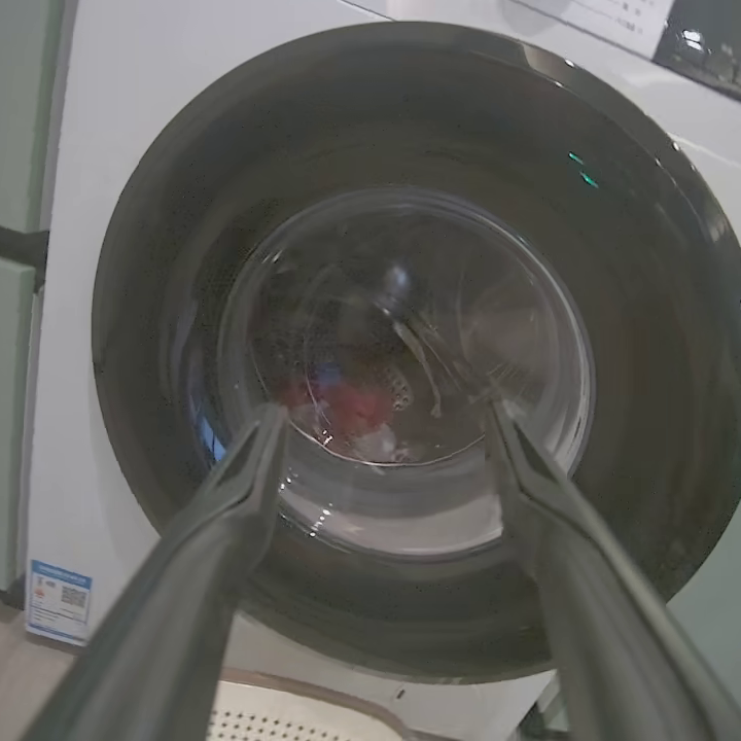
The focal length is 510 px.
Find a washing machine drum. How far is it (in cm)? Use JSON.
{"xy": [418, 238], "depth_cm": 41.2}
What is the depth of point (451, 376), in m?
0.46
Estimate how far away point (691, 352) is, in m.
0.32
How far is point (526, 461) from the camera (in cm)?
9.0
